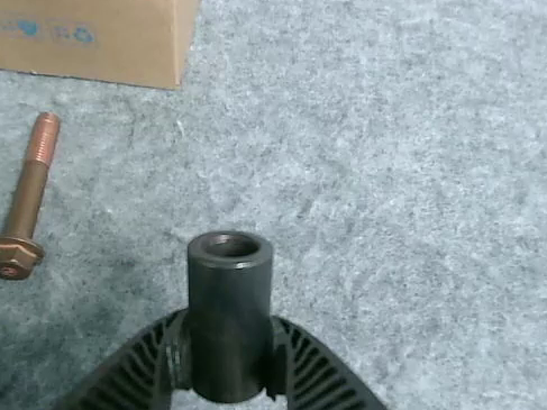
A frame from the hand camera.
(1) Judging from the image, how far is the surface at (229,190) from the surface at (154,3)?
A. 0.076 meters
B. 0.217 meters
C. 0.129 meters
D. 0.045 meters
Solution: A
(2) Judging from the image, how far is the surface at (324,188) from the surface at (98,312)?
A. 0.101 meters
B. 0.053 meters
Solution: A
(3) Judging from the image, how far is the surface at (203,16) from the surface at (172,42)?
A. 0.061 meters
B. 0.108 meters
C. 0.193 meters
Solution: A
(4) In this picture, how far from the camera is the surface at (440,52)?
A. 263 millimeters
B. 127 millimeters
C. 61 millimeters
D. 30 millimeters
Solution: A
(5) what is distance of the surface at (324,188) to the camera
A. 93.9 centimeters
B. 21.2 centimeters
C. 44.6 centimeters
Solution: B
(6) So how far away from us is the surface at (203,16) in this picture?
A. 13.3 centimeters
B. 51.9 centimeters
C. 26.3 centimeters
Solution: C
